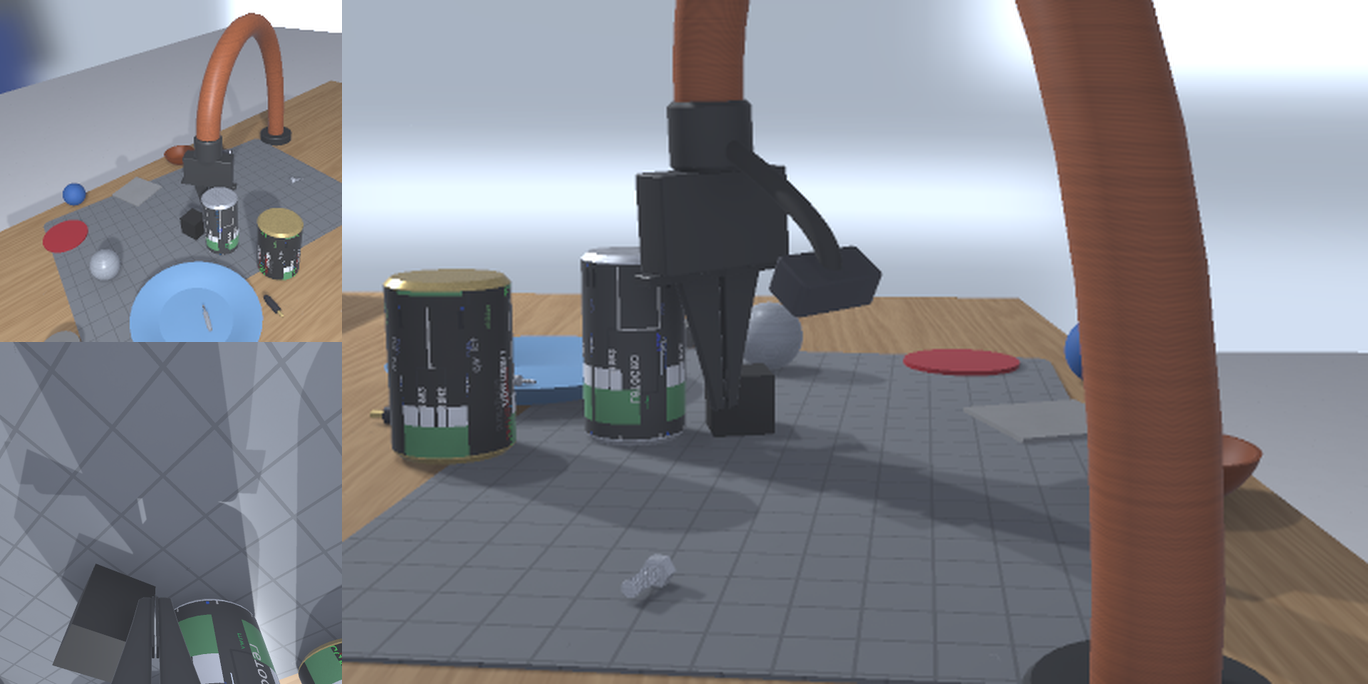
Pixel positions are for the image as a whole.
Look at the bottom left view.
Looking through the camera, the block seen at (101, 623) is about 10.9 centimetres away.
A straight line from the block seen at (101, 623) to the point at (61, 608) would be 6.7 centimetres long.
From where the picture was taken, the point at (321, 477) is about 11.3 centimetres away.
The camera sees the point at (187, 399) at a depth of 9.5 centimetres.
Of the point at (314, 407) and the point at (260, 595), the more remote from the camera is the point at (260, 595).
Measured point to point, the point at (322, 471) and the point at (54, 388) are 12.2 centimetres apart.
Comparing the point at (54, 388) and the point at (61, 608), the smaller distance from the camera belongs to the point at (54, 388).
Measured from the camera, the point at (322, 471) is 11.1 centimetres away.
